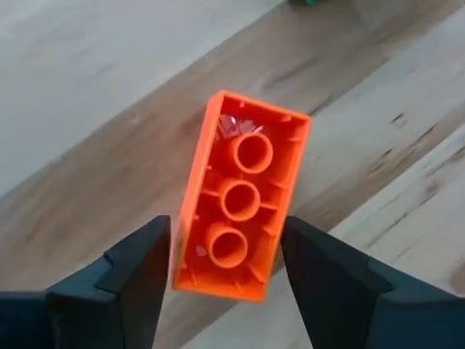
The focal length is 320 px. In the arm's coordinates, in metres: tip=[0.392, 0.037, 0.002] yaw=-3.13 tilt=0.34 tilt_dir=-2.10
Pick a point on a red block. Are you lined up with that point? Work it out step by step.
Red block: at (241, 194)
Where the gripper would land: (231, 232)
Error right in the image ≈ 0.002 m
Error up in the image ≈ 0.014 m
Image right, in the arm's axes = (cos(yaw), sin(yaw)) = (cos(-3.13), sin(-3.13)) = (-1.000, -0.012)
Image up, in the arm's axes = (-sin(yaw), cos(yaw)) = (0.012, -1.000)
Move = error right × image right + error up × image up = 0.002 × (-1.000, -0.012) + 0.014 × (0.012, -1.000) = (-0.002, -0.014) m
New position = tip + move = (0.392, 0.037) + (-0.002, -0.014) = (0.390, 0.023) m
Length of the move = √((-0.002)² + (-0.014)²) = 0.014 m
Lined up (within 0.02 m)? 0.014 < 0.02, so yes
